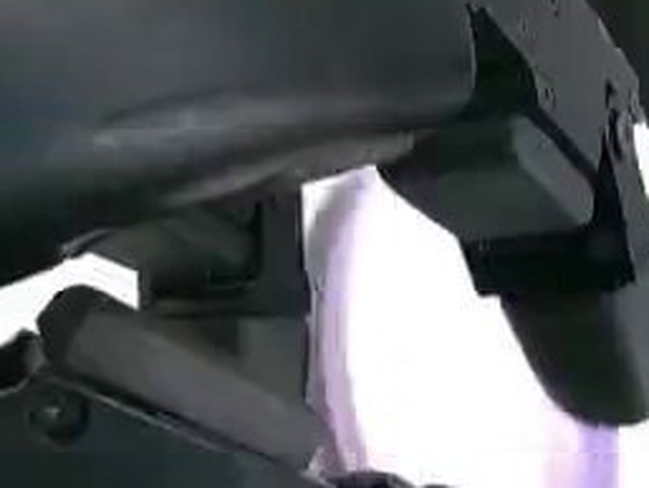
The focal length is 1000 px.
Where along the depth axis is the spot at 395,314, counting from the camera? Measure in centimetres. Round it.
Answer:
37 cm.
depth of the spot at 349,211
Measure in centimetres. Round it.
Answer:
35 cm.
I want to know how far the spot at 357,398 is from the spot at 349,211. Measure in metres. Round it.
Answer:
0.07 m.
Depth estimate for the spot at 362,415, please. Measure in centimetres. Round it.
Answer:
33 cm.
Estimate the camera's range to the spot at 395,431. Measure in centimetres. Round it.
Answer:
35 cm.
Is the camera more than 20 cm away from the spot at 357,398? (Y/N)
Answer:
Y.
